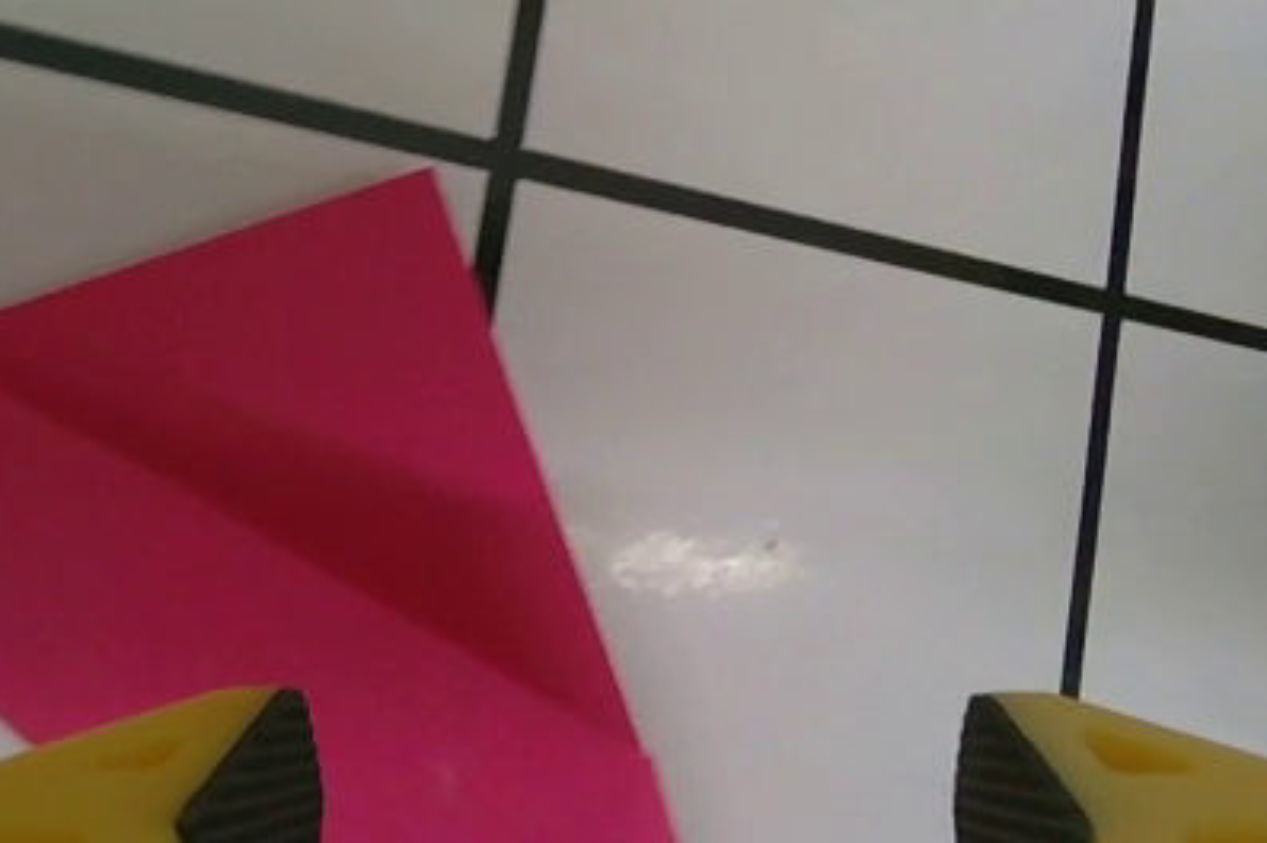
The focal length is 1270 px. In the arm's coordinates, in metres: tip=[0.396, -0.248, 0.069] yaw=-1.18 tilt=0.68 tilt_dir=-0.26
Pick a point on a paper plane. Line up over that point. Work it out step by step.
Paper plane: at (244, 569)
Spot straight below the gripper: (411, 612)
Offset right in the picture ≈ -0.019 m
Offset up in the picture ≈ 0.006 m
Picture right, in the arm's axes = (cos(yaw), sin(yaw)) = (cos(-1.18), sin(-1.18)) = (0.381, -0.925)
Picture up, in the arm's axes = (-sin(yaw), cos(yaw)) = (0.925, 0.381)
Move = offset right × picture right + offset up × picture up = -0.019 × (0.381, -0.925) + 0.006 × (0.925, 0.381) = (-0.002, 0.020) m
New position = tip + move = (0.396, -0.248) + (-0.002, 0.020) = (0.394, -0.228) m
Length of the move = √((-0.002)² + 0.020²) = 0.02010 m
Already lined up (within 0.02 m)? 0.02010 ≥ 0.02, so no
